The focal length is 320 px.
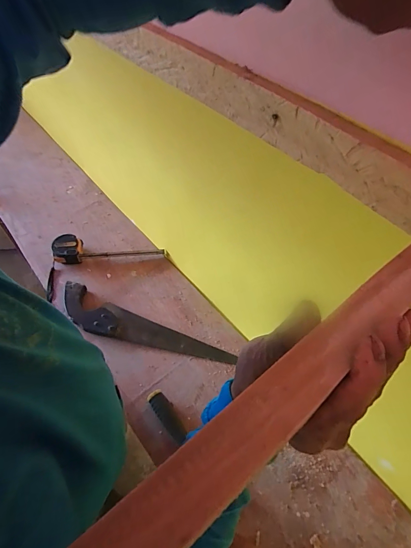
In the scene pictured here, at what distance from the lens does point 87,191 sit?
1.065 m

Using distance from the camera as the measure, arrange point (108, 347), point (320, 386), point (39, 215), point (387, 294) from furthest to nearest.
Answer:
point (39, 215), point (108, 347), point (387, 294), point (320, 386)

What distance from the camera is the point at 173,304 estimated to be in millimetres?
809

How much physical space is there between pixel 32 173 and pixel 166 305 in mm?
708

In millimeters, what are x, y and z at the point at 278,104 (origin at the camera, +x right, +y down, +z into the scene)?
(83, -192, 367)

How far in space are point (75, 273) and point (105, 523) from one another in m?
0.794

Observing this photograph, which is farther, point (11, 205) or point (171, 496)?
point (11, 205)

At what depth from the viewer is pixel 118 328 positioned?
0.742 m

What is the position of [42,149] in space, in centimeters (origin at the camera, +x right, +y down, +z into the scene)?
(-59.3, -45.4, 118.3)

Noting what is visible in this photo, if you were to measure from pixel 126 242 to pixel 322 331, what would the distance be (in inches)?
31.71

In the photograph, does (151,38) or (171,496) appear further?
(151,38)

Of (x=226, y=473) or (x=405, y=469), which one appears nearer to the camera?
(x=226, y=473)

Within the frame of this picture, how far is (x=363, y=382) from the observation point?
162 millimetres

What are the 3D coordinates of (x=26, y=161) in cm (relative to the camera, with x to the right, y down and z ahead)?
(-62.1, -39.0, 113.0)

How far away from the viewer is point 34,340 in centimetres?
27.7

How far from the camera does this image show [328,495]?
0.567m

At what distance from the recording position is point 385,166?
0.305 metres

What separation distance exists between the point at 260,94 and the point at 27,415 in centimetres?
39.4

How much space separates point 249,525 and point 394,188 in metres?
0.559

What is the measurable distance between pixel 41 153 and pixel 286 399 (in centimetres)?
129.1

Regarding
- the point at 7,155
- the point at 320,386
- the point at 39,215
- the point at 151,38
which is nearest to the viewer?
the point at 320,386

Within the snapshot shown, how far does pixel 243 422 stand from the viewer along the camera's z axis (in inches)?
5.84

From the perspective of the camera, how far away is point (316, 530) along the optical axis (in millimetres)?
536
